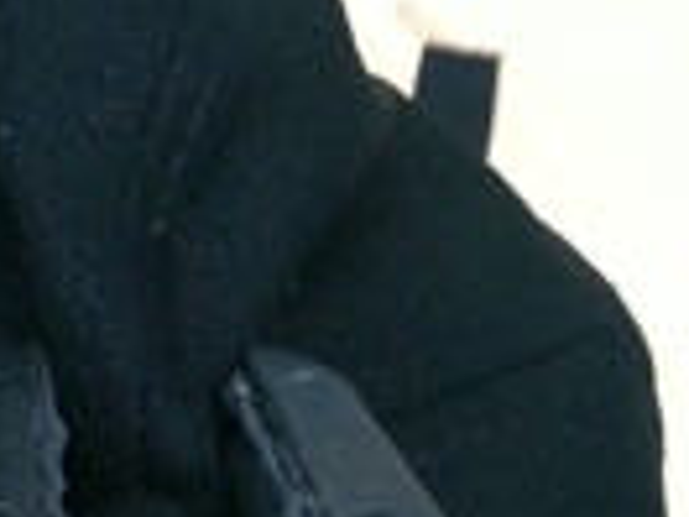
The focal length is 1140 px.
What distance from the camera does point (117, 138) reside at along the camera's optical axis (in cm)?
11.3

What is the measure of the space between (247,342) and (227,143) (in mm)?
22

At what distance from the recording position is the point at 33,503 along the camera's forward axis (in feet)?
0.254

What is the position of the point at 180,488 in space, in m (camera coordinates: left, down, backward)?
(0.015, 0.021, -0.101)

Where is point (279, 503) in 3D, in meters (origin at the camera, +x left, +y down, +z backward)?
(0.005, 0.019, -0.089)

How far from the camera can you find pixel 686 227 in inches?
12.19

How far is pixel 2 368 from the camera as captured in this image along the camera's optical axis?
0.347ft

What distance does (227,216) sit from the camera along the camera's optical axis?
123mm

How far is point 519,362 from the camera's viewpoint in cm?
15.0

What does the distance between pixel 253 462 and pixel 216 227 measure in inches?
1.32

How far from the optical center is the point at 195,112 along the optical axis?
12.0 centimetres

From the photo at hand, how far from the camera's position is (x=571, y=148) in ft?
1.010

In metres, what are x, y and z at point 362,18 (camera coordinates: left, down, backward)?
(-0.003, -0.060, -0.304)

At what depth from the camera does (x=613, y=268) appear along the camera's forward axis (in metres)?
0.303
